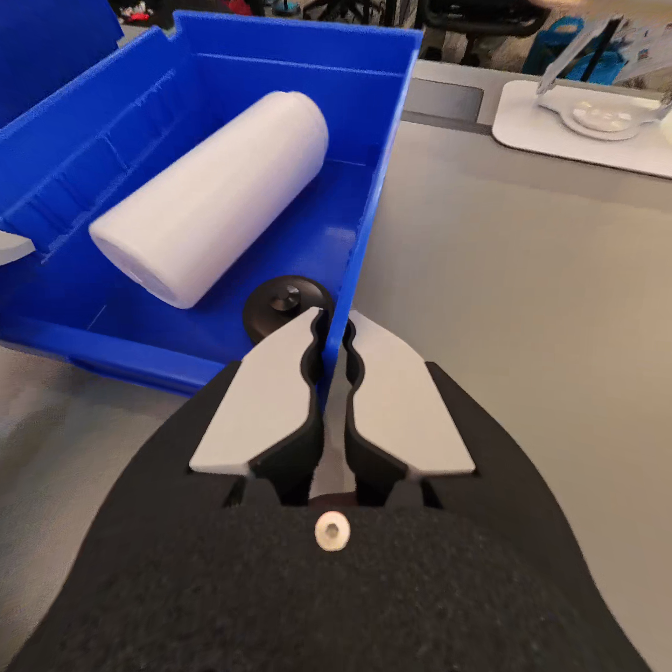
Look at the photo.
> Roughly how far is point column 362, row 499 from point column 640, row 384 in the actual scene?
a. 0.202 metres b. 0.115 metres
a
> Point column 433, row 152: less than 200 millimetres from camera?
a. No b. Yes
a
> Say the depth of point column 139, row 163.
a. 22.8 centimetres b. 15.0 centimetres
a
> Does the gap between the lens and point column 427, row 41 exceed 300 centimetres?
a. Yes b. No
b
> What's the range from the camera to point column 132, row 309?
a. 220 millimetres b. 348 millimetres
a
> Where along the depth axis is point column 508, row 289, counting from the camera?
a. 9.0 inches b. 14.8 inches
a
